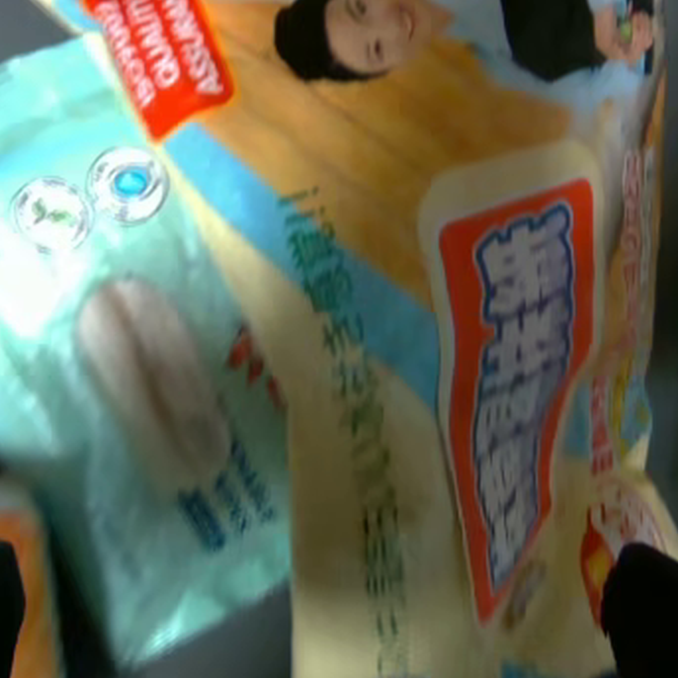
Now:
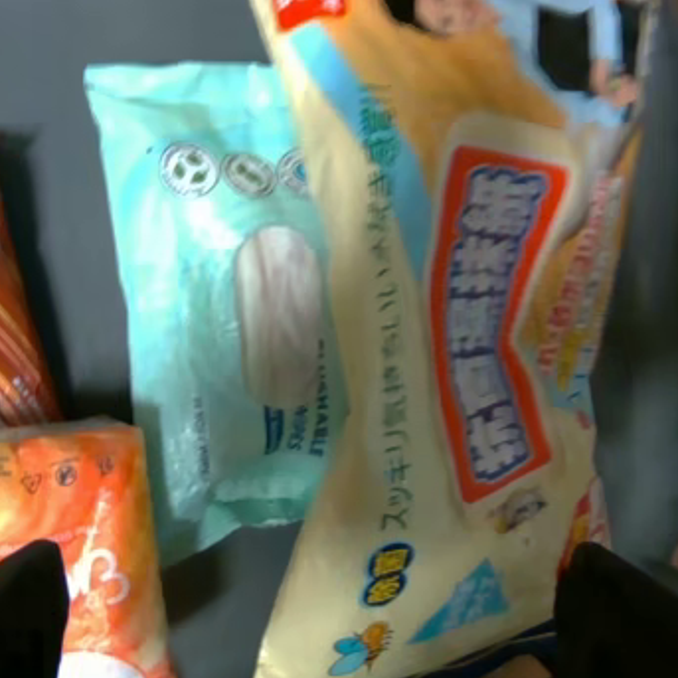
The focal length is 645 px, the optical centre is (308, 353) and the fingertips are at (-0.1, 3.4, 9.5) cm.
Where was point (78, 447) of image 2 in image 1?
out of view
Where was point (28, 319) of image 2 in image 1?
out of view
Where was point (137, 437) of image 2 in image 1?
[33, 525]
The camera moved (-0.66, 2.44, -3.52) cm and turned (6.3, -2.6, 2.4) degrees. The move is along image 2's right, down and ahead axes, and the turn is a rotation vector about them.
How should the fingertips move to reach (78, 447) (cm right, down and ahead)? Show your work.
Match in image 1: out of view, so can't triangulate
Estimated depth ≈ 14.3 cm
Right of the camera = (x - centre x) · depth / focal length = (78 - 308) · 14.3 / 645 = -5.1 cm
Down from the camera = (y - centre y) · depth / focal length = (447 - 353) · 14.3 / 645 = 2.1 cm
From the fingertips = (right, down, depth) - fingertips = (-5.1, 2.1, 14.3) - (-0.1, 3.4, 9.5) = (-5.0, -1.3, 4.8) cm
Between the fingers? no
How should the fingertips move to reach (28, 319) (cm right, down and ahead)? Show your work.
Match in image 1: out of view, so can't triangulate
Estimated depth ≈ 15.9 cm
Right of the camera = (x - centre x) · depth / focal length = (28 - 308) · 15.9 / 645 = -6.9 cm
Down from the camera = (y - centre y) · depth / focal length = (319 - 353) · 15.9 / 645 = -0.8 cm
From the fingertips = (right, down, depth) - fingertips = (-6.9, -0.8, 15.9) - (-0.1, 3.4, 9.5) = (-6.8, -4.2, 6.4) cm
Between the fingers? no
